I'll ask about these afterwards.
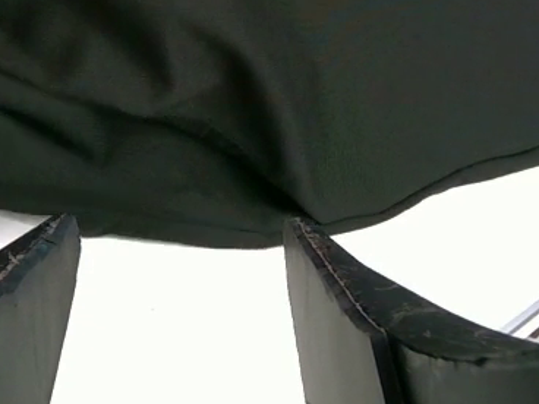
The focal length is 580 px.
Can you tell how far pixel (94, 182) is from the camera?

18.0 centimeters

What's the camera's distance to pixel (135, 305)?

21.8 centimeters

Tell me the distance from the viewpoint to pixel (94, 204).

18.3 centimeters

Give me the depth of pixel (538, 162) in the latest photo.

33.9 centimeters

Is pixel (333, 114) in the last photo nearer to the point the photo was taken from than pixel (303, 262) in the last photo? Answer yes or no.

no

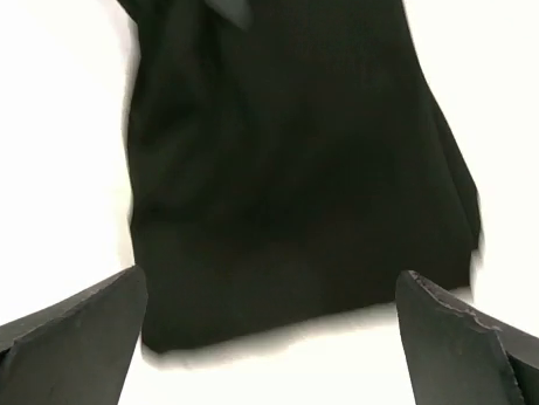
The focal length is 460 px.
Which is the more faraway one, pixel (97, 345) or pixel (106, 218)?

pixel (106, 218)

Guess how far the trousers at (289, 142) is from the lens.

33.8 centimeters

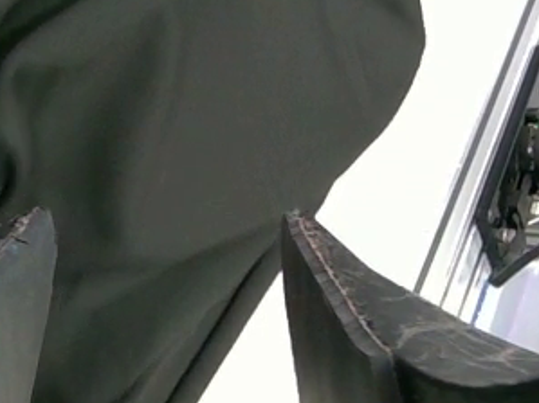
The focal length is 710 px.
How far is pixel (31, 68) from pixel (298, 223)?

8.6 centimeters

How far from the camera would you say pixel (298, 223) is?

13.5 centimeters

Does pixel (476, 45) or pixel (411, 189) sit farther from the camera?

pixel (476, 45)

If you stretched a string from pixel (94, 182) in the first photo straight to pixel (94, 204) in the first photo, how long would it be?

0.8 centimeters

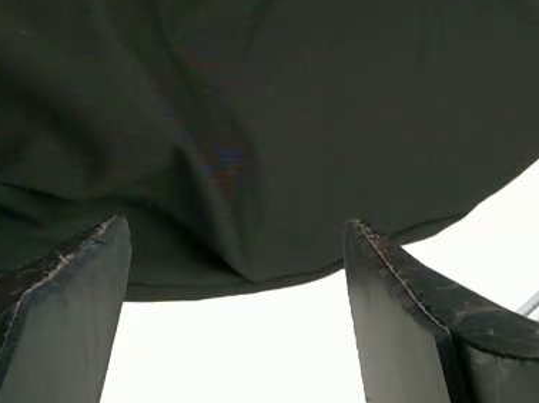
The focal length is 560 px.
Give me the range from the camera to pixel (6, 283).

9.9 centimeters

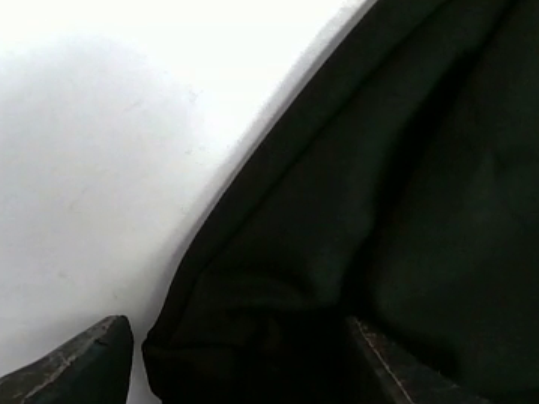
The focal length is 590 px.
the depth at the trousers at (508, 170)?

14.5 centimeters

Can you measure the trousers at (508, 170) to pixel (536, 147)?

0.8 centimeters

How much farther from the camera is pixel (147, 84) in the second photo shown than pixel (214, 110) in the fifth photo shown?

21.6 centimeters

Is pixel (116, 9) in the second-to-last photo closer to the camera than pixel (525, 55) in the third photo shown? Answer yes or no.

yes

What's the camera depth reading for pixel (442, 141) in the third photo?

45.4 centimeters

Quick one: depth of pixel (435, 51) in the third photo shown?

43.9 centimeters

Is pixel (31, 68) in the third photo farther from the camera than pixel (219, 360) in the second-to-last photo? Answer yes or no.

no

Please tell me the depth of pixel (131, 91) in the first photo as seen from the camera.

17.7 centimeters

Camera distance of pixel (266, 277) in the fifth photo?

14.3 centimeters

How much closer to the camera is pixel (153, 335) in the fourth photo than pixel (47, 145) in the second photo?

11.9 centimeters

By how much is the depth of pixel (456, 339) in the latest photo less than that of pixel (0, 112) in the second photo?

22.5 centimeters

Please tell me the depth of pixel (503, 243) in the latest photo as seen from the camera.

15.0 centimeters

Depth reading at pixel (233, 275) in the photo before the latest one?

24.3 centimeters

